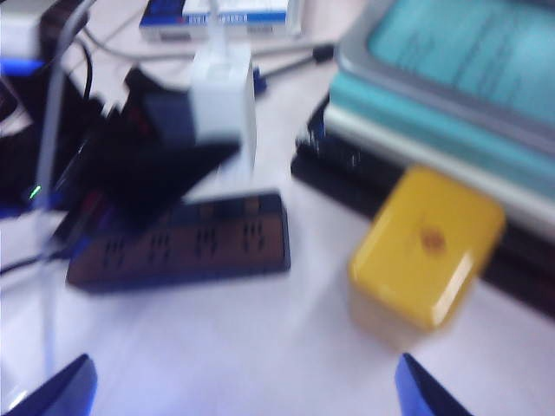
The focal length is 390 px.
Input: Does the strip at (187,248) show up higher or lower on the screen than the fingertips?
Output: Higher.
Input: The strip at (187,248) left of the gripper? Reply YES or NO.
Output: YES.
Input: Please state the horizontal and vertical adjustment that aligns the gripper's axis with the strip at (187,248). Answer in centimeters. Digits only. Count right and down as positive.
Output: (-8, 13)
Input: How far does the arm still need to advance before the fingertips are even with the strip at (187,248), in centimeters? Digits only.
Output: 21
